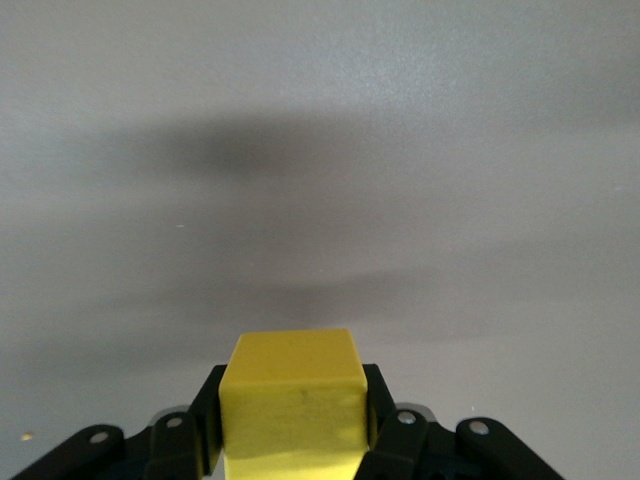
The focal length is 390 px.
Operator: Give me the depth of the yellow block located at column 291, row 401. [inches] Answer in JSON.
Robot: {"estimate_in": 4.9}
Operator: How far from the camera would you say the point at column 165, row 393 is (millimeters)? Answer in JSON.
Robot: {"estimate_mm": 260}
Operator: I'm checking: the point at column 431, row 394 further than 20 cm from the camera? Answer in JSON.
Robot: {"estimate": true}
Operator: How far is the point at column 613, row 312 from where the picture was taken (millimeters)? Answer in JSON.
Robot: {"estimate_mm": 243}
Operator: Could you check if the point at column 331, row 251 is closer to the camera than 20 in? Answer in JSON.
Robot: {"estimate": true}
